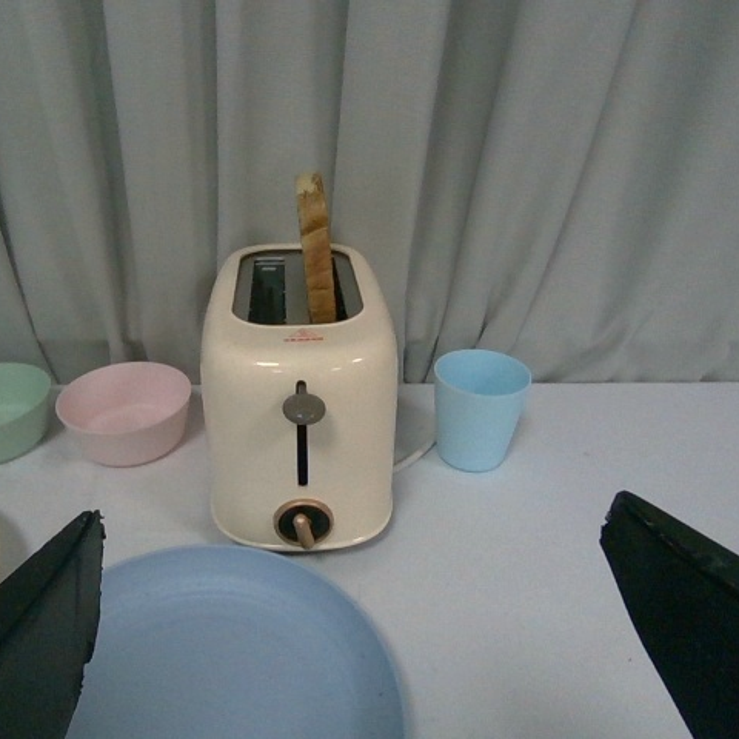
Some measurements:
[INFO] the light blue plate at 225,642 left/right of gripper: Left
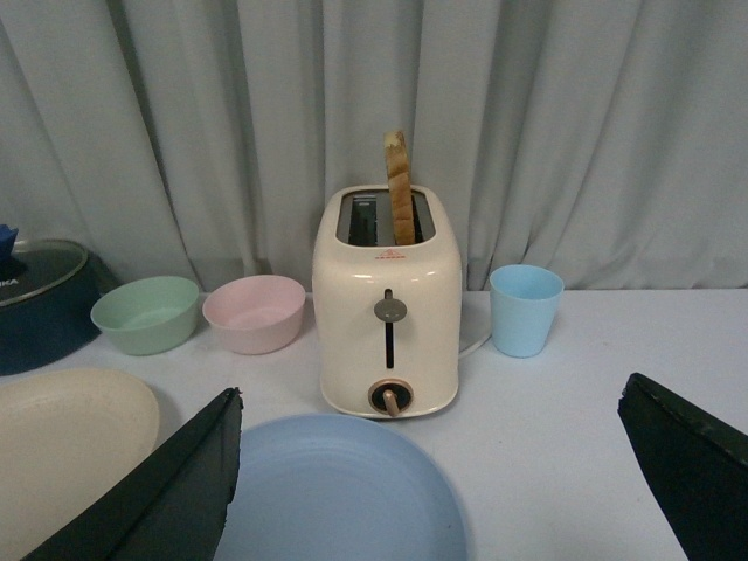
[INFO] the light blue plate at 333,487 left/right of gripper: Left
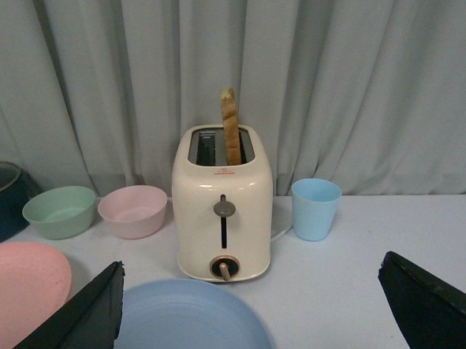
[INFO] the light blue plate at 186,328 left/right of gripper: Left
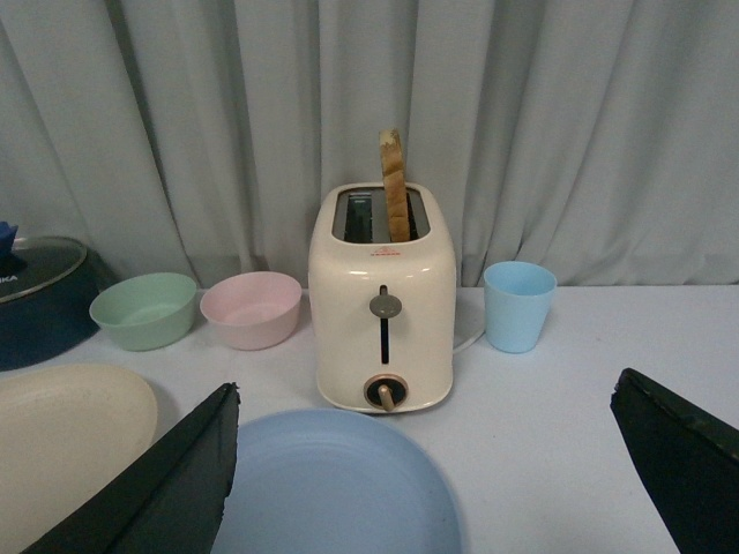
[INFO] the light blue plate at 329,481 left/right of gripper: Left
